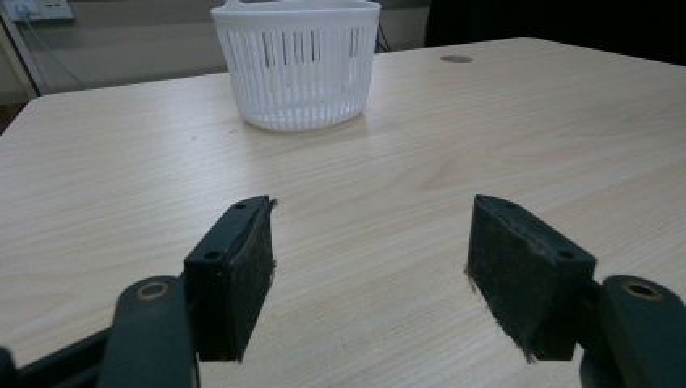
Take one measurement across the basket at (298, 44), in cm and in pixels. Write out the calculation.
True span ≈ 12.5 cm
Opposite edges: (227, 65), (371, 65)
Span in the image = 371 − 227 = 144 px
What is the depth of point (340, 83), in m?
0.30
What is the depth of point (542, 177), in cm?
25.9
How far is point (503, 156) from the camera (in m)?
0.29
